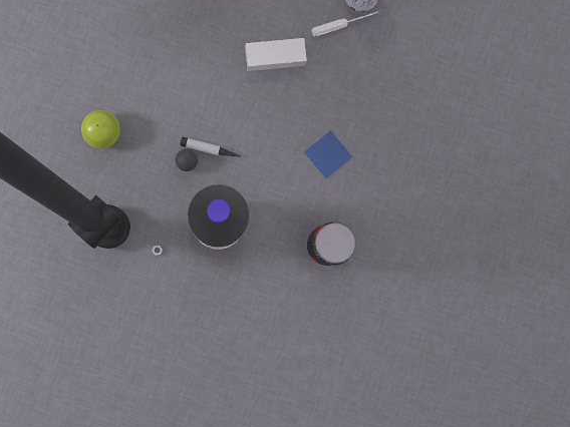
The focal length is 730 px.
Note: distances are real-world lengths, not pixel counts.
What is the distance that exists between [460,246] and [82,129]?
68.7 centimetres

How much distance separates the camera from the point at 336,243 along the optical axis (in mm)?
1193

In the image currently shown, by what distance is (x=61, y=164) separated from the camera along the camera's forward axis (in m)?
1.261

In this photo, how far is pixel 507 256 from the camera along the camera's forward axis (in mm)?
1321

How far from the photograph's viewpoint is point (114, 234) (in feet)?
3.985

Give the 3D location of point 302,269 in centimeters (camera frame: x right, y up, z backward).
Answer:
(3.0, -9.7, -128.6)

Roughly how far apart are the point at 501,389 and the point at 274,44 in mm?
719

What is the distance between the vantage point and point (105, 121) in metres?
1.216

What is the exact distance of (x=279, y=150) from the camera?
129.9 centimetres

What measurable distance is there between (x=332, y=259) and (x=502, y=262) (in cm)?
33.1

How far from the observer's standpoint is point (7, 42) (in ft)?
4.164

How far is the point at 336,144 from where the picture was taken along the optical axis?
1.306m

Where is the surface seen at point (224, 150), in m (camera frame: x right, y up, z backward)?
(-0.106, 0.110, -1.276)

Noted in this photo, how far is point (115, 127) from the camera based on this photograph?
1.229 meters

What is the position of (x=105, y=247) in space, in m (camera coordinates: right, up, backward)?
(-0.304, -0.057, -1.225)
